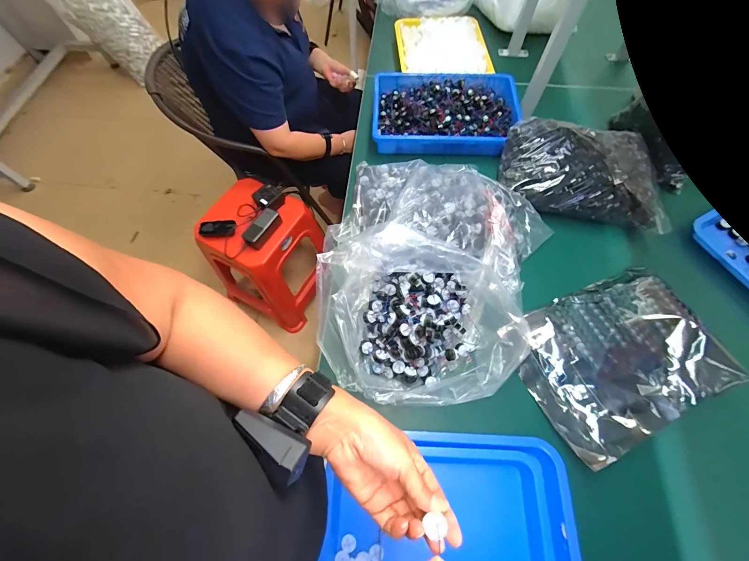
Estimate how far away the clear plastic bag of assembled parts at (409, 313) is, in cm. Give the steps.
Endpoints: (317, 326), (526, 326)
Real size ~ 34.5 cm
Size in the image = 526 - 317 = 209 px
Focal length ~ 320 px
Depth = focal length * real size / size in the image = 320 * 34.5 / 209 = 52.8 cm
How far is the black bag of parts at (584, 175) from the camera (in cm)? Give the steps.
Endpoints: (500, 157), (659, 186)
Real size ~ 35.5 cm
Size in the image = sqrt((659 - 500)**2 + (186 - 157)**2) = 162 px
Depth = focal length * real size / size in the image = 320 * 35.5 / 162 = 70.1 cm
